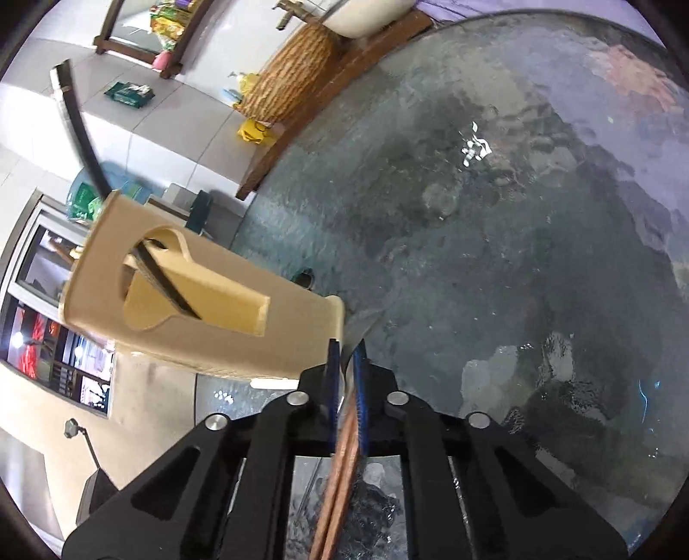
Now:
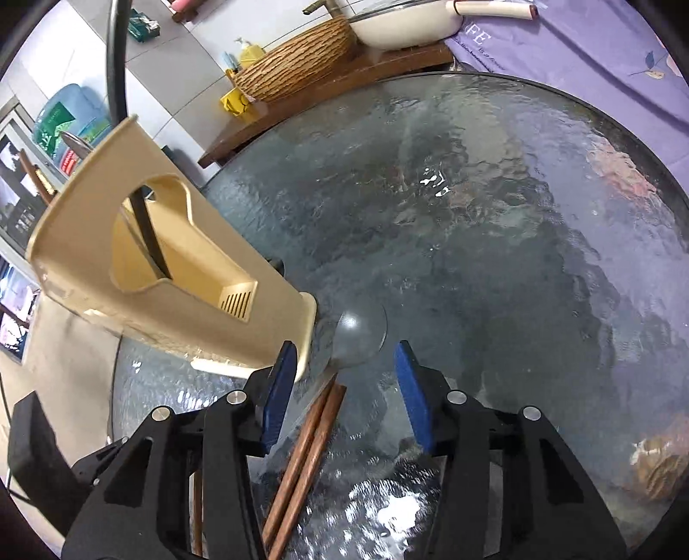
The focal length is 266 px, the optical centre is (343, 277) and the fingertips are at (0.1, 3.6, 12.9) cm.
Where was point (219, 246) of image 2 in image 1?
[222, 274]
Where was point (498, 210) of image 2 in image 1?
[530, 159]
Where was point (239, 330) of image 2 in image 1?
[256, 344]
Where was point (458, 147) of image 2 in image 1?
[470, 108]
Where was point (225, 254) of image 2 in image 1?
[230, 280]
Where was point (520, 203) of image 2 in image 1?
[549, 147]
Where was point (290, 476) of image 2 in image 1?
[333, 481]
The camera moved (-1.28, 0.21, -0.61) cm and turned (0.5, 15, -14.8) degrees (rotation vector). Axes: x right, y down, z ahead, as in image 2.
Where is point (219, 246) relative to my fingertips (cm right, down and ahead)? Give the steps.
Same point in image 1: (222, 274)
Lens distortion: too large to triangulate
Depth by eye ≈ 11.7 cm
Right of the camera ≈ -6.0 cm
Down from the camera ≈ -1.5 cm
From the fingertips = (right, down, depth) − fingertips = (-6.0, -1.5, 11.7) − (0.1, 3.6, 12.9) = (-6.1, -5.1, -1.2) cm
Between the fingers? no
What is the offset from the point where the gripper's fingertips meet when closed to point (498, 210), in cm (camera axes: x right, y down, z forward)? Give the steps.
Same point in image 1: (530, 159)
Lens distortion: too large to triangulate
Depth by eye ≈ 15.3 cm
Right of the camera ≈ 10.4 cm
Down from the camera ≈ -4.6 cm
From the fingertips = (right, down, depth) − fingertips = (10.4, -4.6, 15.3) − (0.1, 3.6, 12.9) = (10.3, -8.2, 2.4) cm
Between the fingers? no
